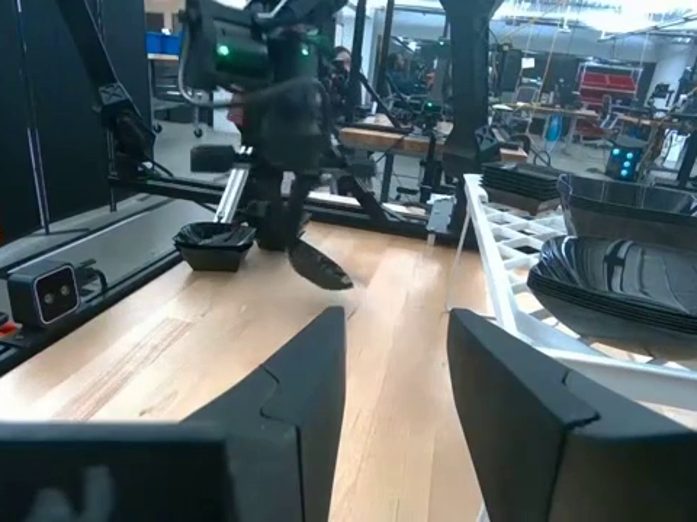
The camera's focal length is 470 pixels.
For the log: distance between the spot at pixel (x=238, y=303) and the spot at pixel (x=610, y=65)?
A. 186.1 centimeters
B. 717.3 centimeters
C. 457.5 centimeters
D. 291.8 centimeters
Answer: C.
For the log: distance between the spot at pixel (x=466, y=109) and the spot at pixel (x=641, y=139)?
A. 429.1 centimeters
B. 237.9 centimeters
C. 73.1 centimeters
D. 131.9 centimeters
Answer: A.
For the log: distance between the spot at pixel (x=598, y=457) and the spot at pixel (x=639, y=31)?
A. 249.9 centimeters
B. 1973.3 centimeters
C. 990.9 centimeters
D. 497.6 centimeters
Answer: D.
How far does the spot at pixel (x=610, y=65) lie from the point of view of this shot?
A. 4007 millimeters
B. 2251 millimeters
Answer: A.
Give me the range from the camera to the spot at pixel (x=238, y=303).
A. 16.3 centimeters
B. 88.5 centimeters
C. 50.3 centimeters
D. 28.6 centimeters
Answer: C.
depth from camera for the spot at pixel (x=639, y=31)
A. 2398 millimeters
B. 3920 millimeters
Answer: B.
